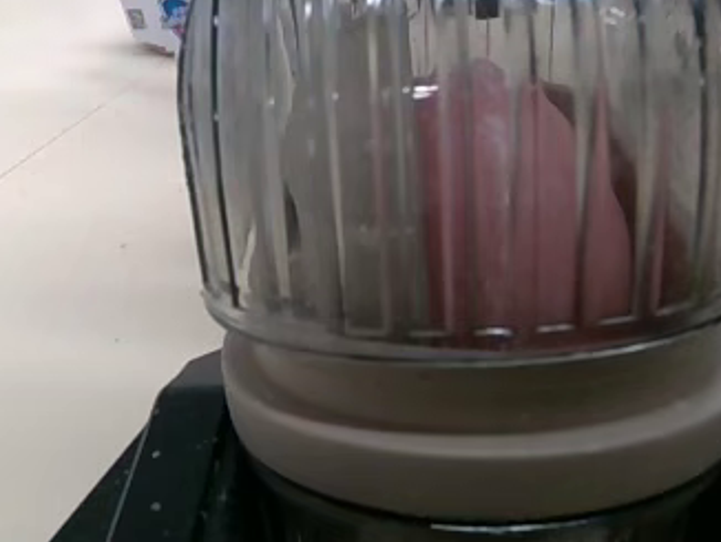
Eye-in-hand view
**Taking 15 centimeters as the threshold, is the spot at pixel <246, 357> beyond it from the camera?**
no

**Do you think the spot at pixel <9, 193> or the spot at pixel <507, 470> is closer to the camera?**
the spot at pixel <507, 470>

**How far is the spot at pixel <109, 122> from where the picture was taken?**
~35.5 centimeters

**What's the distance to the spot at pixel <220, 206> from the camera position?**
~6.2 centimeters

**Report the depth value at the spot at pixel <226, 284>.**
~6.3 centimeters

